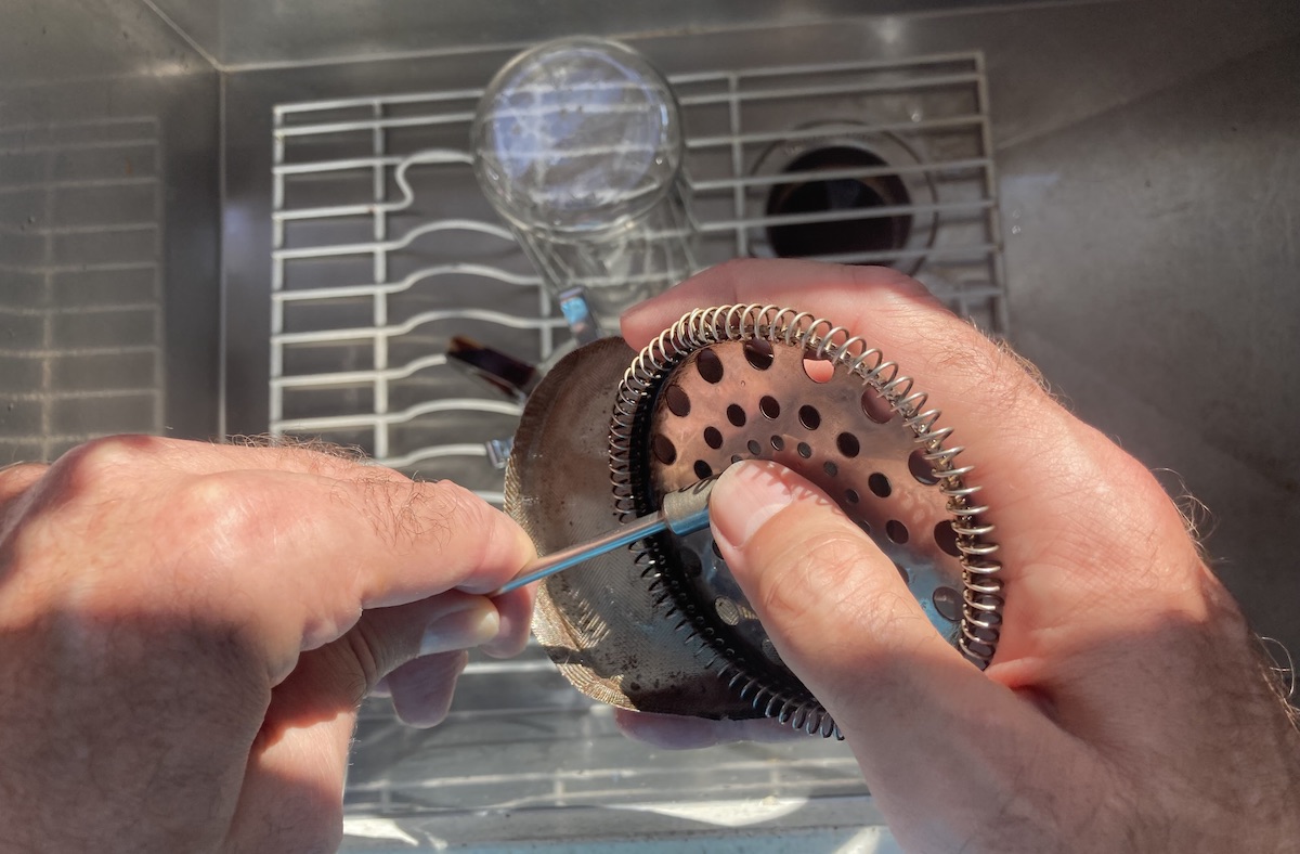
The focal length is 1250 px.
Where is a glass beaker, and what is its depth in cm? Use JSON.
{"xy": [587, 170], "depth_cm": 61.4}
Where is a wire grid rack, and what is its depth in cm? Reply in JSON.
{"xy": [466, 274], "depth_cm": 70.1}
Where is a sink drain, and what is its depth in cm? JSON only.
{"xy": [845, 199], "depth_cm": 68.1}
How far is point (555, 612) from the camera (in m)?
0.511
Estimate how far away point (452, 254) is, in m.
0.701
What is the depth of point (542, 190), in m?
0.616
